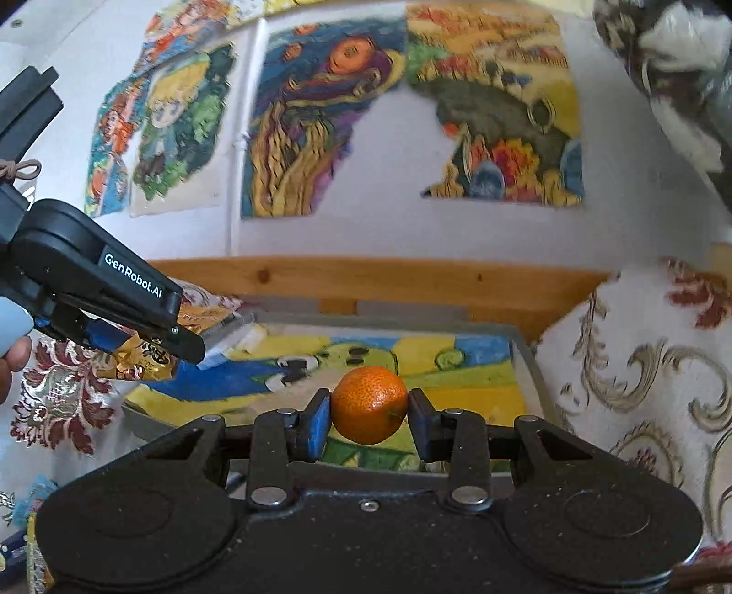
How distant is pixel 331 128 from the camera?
0.47 meters

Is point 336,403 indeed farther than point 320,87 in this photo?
No

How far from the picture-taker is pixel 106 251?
10.0cm

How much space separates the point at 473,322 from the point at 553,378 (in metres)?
0.15

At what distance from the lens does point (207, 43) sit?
0.48 m

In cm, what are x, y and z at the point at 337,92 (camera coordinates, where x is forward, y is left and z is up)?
(45.6, 5.2, 35.0)

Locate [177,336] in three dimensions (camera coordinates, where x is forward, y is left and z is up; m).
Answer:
(0.161, 0.103, -0.011)

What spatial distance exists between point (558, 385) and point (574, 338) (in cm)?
5.7

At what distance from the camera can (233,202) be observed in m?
0.52

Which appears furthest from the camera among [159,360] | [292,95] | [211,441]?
[292,95]

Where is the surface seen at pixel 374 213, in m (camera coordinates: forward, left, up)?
(0.479, -0.005, 0.146)

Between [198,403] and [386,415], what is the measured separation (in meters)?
0.25

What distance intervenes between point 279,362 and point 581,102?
57.5 centimetres

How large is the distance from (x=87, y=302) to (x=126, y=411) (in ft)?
0.61

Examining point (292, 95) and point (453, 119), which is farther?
point (292, 95)

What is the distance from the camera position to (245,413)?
292mm

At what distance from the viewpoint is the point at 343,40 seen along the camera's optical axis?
0.44m

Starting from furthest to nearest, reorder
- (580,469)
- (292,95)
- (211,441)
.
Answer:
(292,95) > (211,441) > (580,469)

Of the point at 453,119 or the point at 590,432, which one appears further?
the point at 453,119

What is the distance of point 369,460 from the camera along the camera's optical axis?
0.767 ft

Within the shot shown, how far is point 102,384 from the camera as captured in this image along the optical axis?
0.879 ft

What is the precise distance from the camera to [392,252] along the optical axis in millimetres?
483

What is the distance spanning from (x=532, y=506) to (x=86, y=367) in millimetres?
411
